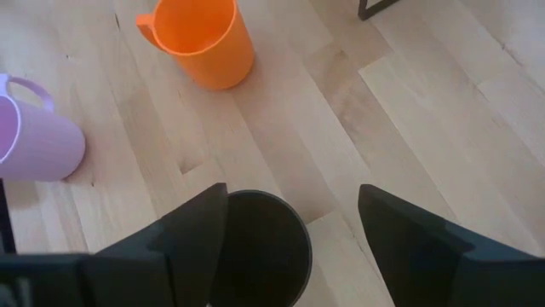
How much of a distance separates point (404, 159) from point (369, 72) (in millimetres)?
104

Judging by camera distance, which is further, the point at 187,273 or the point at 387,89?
the point at 387,89

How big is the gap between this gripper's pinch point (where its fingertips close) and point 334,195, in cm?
18.3

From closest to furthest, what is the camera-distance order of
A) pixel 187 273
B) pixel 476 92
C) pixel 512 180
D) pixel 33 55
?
pixel 187 273
pixel 512 180
pixel 476 92
pixel 33 55

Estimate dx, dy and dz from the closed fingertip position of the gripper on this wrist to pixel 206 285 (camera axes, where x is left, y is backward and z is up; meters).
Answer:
(0.030, 0.028, -0.020)

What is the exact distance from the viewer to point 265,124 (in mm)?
313

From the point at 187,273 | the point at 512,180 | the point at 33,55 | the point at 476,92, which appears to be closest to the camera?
the point at 187,273

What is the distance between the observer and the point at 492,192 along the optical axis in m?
0.258

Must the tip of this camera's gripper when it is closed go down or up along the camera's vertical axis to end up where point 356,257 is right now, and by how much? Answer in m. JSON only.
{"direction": "down", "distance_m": 0.082}

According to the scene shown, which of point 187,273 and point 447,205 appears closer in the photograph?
point 187,273

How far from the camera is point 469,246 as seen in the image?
6.1 cm

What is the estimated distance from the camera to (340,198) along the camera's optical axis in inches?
11.06

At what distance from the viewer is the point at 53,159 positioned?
30.4 cm

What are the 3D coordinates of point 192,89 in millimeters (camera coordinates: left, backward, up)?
(99, -341, 78)

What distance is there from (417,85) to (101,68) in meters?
0.398

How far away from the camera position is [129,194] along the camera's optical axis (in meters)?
0.323

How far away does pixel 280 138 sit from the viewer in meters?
0.306

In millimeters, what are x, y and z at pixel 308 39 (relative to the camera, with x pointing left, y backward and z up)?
(-43, -329, 135)

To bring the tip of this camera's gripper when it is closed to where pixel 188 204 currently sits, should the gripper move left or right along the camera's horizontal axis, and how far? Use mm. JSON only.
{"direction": "left", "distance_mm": 35}

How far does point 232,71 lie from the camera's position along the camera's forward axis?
293mm

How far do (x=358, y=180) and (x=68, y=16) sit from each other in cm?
47.0

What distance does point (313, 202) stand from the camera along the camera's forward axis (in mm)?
285

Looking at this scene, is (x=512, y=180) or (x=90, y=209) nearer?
(x=512, y=180)

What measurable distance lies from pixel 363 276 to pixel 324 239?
49 millimetres

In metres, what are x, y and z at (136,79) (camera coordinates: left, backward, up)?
(0.177, -0.359, 0.096)

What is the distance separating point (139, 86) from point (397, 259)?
14.35 inches
